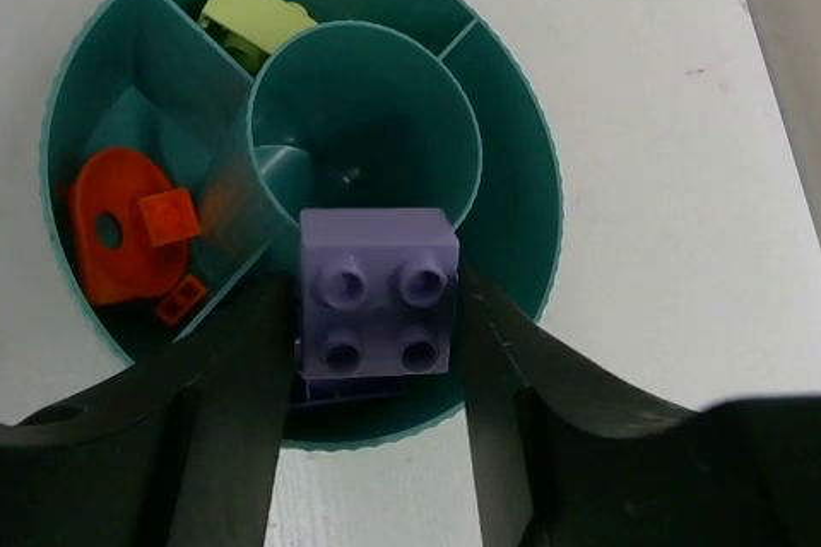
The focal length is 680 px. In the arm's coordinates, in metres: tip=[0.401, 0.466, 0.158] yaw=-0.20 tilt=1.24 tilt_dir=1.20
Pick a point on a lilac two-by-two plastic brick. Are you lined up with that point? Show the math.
Lilac two-by-two plastic brick: pixel (380, 269)
Going straight down, the gripper lands at: (376, 285)
Gap right in the image ≈ -0.006 m
Gap up in the image ≈ 0.000 m
Image right, in the arm's axes = (cos(yaw), sin(yaw)) = (cos(-0.20), sin(-0.20)) = (0.980, -0.199)
Image up, in the arm's axes = (-sin(yaw), cos(yaw)) = (0.199, 0.980)
Move = gap right × image right + gap up × image up = -0.006 × (0.980, -0.199) + 0.000 × (0.199, 0.980) = (-0.006, 0.001) m
Target = tip + move = (0.401, 0.466) + (-0.006, 0.001) = (0.395, 0.467) m
Distance to move = √((-0.006)² + 0.001²) = 0.006 m
Lined up (within 0.02 m)? 0.006 < 0.02, so yes
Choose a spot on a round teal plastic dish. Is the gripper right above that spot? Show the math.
Round teal plastic dish: pixel (147, 82)
Going straight down, the gripper lands at: (376, 285)
Gap right in the image ≈ -0.047 m
Gap up in the image ≈ 0.080 m
Image right, in the arm's axes = (cos(yaw), sin(yaw)) = (cos(-0.20), sin(-0.20)) = (0.980, -0.199)
Image up, in the arm's axes = (-sin(yaw), cos(yaw)) = (0.199, 0.980)
Move = gap right × image right + gap up × image up = -0.047 × (0.980, -0.199) + 0.080 × (0.199, 0.980) = (-0.030, 0.088) m
Target = tip + move = (0.401, 0.466) + (-0.030, 0.088) = (0.371, 0.554) m
Distance to move = √((-0.030)² + 0.088²) = 0.093 m
Lined up (within 0.02 m)? 0.093 ≥ 0.02, so no
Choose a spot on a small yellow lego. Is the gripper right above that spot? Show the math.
Small yellow lego: pixel (257, 21)
Going straight down, the gripper lands at: (376, 285)
Gap right in the image ≈ -0.021 m
Gap up in the image ≈ 0.087 m
Image right, in the arm's axes = (cos(yaw), sin(yaw)) = (cos(-0.20), sin(-0.20)) = (0.980, -0.199)
Image up, in the arm's axes = (-sin(yaw), cos(yaw)) = (0.199, 0.980)
Move = gap right × image right + gap up × image up = -0.021 × (0.980, -0.199) + 0.087 × (0.199, 0.980) = (-0.003, 0.089) m
Target = tip + move = (0.401, 0.466) + (-0.003, 0.089) = (0.398, 0.555) m
Distance to move = √((-0.003)² + 0.089²) = 0.089 m
Lined up (within 0.02 m)? 0.089 ≥ 0.02, so no
